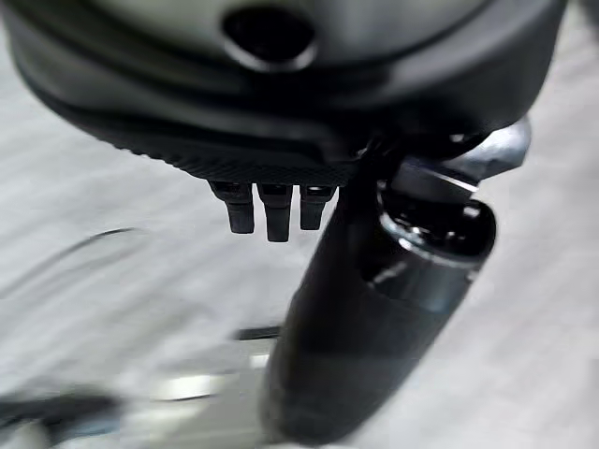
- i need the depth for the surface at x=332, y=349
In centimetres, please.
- 9.4 cm from the camera.
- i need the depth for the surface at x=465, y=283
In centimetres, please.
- 7.2 cm from the camera.
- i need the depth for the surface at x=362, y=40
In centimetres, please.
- 4.8 cm from the camera.
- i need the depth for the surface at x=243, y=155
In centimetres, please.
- 7.1 cm from the camera.
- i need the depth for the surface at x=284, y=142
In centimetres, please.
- 6.6 cm from the camera.
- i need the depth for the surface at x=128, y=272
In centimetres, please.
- 54.9 cm from the camera.
